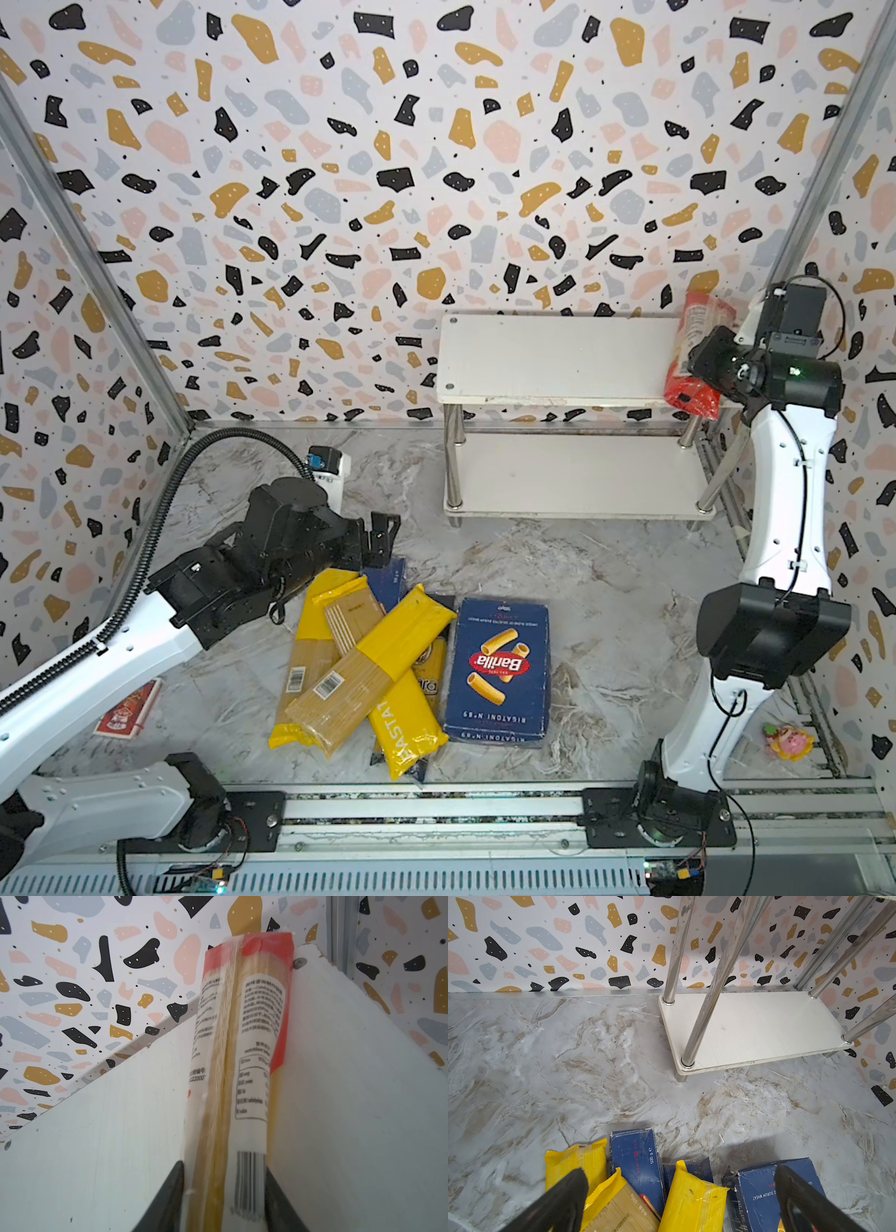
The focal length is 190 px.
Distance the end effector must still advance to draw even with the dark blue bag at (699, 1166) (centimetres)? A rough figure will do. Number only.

16

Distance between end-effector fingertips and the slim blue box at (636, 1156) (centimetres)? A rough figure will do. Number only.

23

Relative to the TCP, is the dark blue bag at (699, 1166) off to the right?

Yes.

